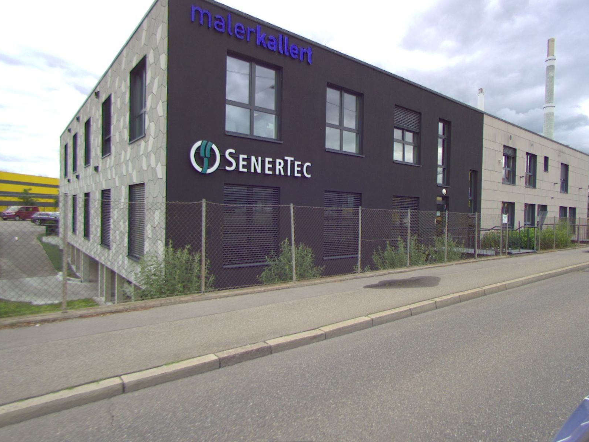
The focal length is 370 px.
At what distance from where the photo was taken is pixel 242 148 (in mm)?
11131

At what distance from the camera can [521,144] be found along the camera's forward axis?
23437 millimetres

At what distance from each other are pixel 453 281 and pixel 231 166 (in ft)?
22.1

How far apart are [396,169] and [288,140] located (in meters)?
5.82

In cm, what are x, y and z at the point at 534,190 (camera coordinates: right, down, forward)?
(1675, -204, 2509)

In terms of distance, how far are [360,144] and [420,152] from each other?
13.1 feet

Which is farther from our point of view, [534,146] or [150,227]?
[534,146]

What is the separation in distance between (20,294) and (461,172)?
78.4 ft

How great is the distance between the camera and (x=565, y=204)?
1159 inches

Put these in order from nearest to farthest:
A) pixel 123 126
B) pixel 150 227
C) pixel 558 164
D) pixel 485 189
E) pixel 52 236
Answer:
pixel 150 227, pixel 123 126, pixel 485 189, pixel 558 164, pixel 52 236

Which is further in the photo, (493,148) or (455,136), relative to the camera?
(493,148)

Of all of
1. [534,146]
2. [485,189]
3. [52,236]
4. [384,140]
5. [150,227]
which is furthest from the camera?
[52,236]

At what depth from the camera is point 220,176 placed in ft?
35.3

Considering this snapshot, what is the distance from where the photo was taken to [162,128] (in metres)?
10.0

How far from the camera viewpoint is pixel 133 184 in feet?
42.6

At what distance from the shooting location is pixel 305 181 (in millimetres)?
12685

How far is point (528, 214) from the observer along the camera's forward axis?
25.3 meters

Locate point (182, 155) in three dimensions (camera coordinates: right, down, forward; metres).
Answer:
(-3.05, -1.73, 10.05)

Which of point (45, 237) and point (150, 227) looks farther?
point (45, 237)

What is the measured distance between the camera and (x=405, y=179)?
16.1 metres

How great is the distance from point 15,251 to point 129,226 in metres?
22.2

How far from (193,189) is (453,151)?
45.8 ft

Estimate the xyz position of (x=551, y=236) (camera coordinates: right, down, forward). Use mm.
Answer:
(13020, 739, 18194)
